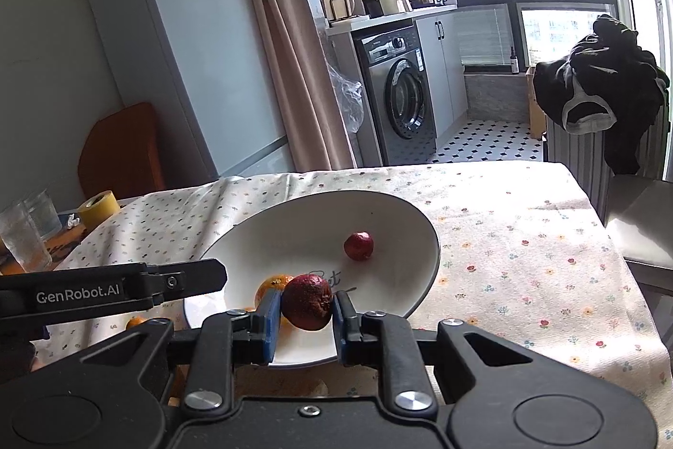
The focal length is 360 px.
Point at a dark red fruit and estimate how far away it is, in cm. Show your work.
Position in the image: (305, 302)
Opposite edges: (304, 330), (307, 273)
Apparent size = √((307 − 304)² + (330 − 273)²) = 57 px
True size ≈ 2.1 cm
Distance = focal length × true size / apparent size = 360 × 2.1 / 57 = 13.3 cm
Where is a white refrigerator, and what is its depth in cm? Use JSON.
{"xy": [172, 6], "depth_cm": 87.1}
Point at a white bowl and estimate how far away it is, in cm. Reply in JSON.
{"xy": [299, 235], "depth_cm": 34.5}
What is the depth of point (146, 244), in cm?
46.0
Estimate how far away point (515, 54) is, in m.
2.083
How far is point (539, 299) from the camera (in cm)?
21.1
